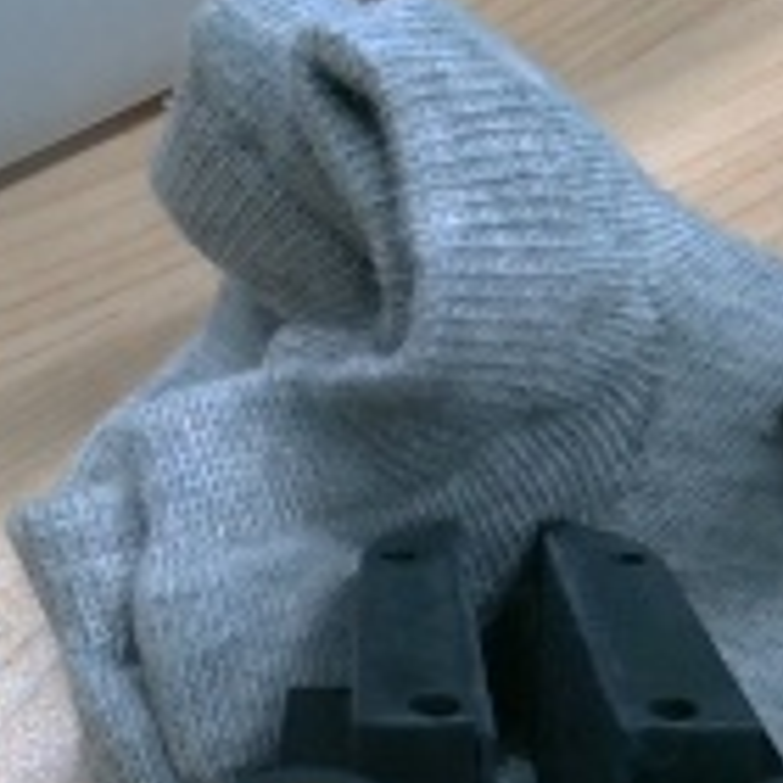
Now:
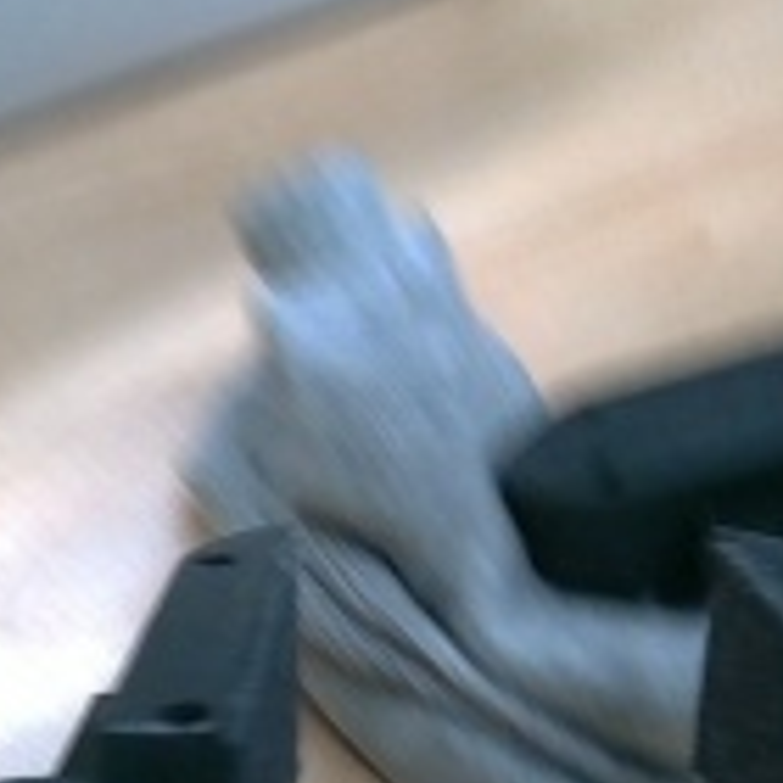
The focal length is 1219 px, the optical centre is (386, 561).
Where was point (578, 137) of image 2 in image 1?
[782, 59]
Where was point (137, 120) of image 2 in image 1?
hidden
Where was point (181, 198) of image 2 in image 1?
hidden
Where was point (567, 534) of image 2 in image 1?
moved
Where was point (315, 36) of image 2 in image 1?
out of view
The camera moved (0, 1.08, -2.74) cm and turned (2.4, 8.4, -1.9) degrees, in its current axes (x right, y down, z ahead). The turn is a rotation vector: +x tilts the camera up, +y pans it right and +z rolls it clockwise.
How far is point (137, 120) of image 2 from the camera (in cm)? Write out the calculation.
Match in image 1: hidden, so can't triangulate
Estimated depth ≈ 20.0 cm
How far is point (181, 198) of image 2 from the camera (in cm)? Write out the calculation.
Match in image 1: hidden, so can't triangulate
Estimated depth ≈ 19.2 cm
